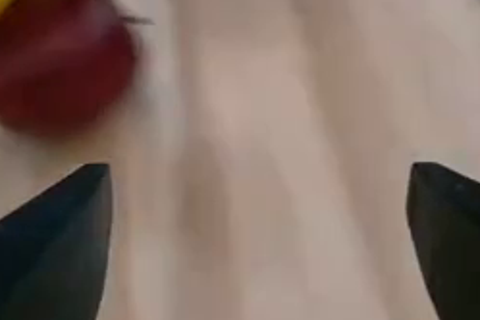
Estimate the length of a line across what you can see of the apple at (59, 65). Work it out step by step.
Real size ≈ 6.1 cm
Opposite edges: (7, 7), (102, 113)
Size in the image = √((102 − 7)² + (113 − 7)²) = 142 px
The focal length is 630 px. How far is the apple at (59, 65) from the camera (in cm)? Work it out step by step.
Distance from the camera = focal length × real size ÷ size in the image = 630 × 6.1 ÷ 142 = 27.1 cm
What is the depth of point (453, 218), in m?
0.090
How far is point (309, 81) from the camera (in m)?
0.308
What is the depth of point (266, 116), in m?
0.296
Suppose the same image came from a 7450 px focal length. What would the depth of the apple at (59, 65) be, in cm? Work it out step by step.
Distance from the camera = focal length × real size ÷ size in the image = 7450 × 6.1 ÷ 142 = 320.0 cm
